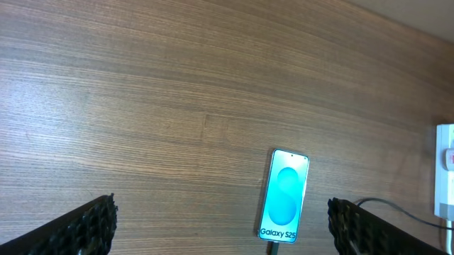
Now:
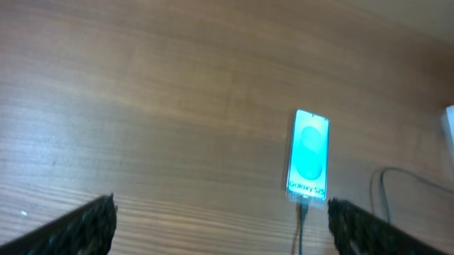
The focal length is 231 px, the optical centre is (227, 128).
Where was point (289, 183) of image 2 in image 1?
[260, 230]
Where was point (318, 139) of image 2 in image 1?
[295, 181]
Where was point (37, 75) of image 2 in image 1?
out of view
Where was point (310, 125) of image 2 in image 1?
[288, 166]
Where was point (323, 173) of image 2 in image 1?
[296, 216]
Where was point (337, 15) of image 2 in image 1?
[333, 20]
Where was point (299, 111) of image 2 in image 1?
[277, 151]
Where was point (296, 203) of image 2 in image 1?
[267, 248]
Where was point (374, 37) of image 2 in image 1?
[372, 46]
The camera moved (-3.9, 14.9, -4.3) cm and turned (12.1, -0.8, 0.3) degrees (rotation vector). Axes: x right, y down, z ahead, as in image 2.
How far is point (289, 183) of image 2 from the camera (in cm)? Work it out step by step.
In image 1: (260, 230)
Lens distortion: small
With the camera's turn undone = (260, 230) rotated by (-12.1, 0.8, -0.3) degrees = (269, 295)
Shift in y = 295 − 183 = 112 px
Pixels from centre = 295 − 128 = 167 px
Depth = (focal length × move down − pixels from centre × move ahead) ÷ shift = (231 × 14.9 − 167 × (-4.3)) ÷ 112 = (3441.9 − (-718.1)) ÷ 112 = 4160 ÷ 112 = 37.1 cm
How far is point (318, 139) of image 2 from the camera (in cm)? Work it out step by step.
In image 1: (295, 181)
Lens distortion: small
With the camera's turn undone = (295, 181) rotated by (-12.1, 0.8, -0.3) degrees = (304, 236)
Shift in y = 236 − 139 = 97 px
Pixels from centre = 236 − 128 = 108 px
Depth = (focal length × move down − pixels from centre × move ahead) ÷ shift = (231 × 14.9 − 108 × (-4.3)) ÷ 97 = (3441.9 − (-464.4)) ÷ 97 = 3906.3 ÷ 97 = 40.3 cm
